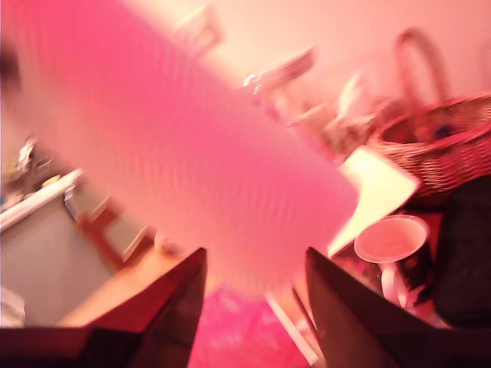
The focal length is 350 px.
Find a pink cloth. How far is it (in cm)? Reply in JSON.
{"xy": [120, 103], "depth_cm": 17.5}
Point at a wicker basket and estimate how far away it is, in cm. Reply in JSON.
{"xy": [447, 161], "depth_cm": 47.7}
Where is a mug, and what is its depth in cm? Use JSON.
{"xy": [394, 243], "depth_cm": 43.3}
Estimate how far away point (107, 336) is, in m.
0.061
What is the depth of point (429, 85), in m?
0.648
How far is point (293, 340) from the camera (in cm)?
44.0
